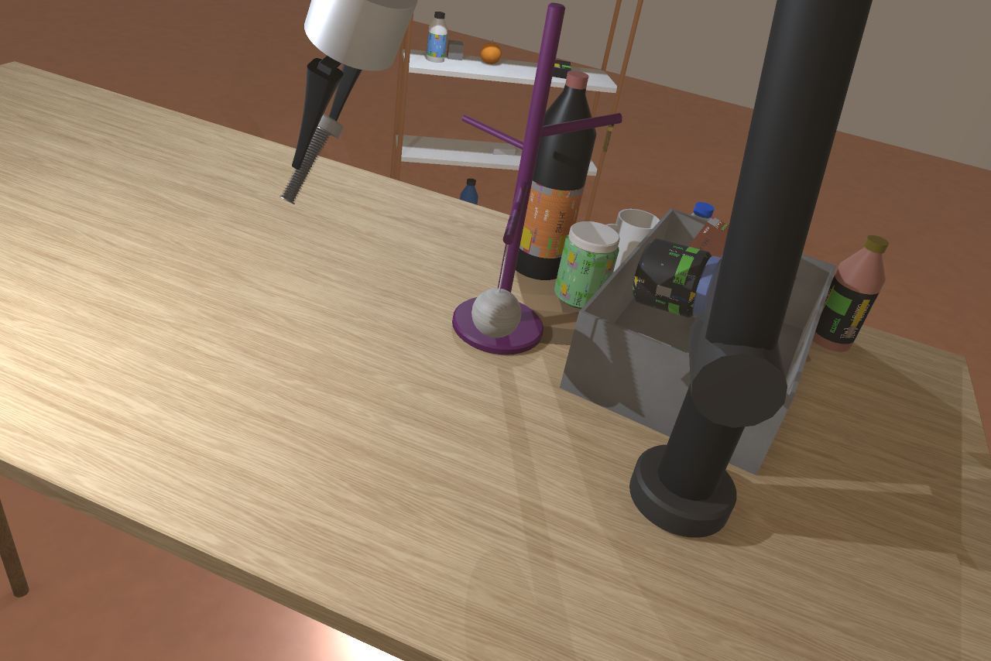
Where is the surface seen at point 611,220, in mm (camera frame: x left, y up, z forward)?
(-525, 497, 3474)

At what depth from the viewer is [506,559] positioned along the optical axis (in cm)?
75.7

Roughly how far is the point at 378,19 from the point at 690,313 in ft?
1.867

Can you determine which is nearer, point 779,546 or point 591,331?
point 779,546

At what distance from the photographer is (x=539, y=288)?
46.71 inches

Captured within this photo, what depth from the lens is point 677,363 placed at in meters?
0.892

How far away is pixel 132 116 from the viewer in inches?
58.33

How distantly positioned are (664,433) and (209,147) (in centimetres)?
99.5

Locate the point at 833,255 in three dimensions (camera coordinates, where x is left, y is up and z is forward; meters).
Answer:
(-1.558, 0.348, 3.533)

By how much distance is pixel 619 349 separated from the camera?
3.022 ft

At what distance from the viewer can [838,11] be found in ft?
1.765

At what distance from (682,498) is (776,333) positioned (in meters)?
0.216

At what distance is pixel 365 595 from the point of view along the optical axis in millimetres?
700

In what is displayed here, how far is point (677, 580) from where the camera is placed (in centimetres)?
76.7

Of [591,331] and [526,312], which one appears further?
[526,312]

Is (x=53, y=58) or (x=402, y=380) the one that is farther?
(x=53, y=58)

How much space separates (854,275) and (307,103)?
83.1cm

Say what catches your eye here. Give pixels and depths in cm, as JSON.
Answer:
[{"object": "jar", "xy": [676, 278], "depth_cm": 96.4}]
